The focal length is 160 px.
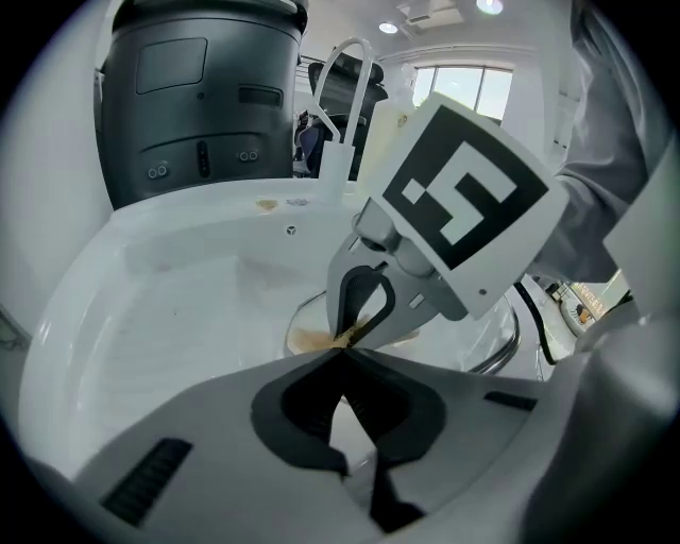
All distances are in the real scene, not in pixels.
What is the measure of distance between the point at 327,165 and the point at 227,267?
238 millimetres

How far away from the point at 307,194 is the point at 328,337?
0.28 metres

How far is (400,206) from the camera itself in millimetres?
87

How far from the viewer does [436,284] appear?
107 mm

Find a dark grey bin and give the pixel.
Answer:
(203, 97)

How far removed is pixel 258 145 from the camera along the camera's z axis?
0.34 meters

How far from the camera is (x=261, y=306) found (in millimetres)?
236

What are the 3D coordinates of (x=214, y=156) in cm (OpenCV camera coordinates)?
(-31.2, -28.0, 28.0)

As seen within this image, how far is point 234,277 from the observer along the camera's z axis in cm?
19.2

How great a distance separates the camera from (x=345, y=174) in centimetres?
27.0

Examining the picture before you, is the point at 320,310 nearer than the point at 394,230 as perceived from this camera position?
No

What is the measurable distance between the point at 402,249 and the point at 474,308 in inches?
2.32

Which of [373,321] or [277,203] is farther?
[277,203]

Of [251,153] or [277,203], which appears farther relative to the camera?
[251,153]

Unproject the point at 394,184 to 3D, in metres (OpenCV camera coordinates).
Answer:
(0.031, -0.051, 0.085)

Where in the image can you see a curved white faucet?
[345, 65]

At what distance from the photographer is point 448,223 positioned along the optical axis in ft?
0.23

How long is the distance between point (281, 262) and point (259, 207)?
10.6 centimetres

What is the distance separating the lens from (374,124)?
9.99 inches
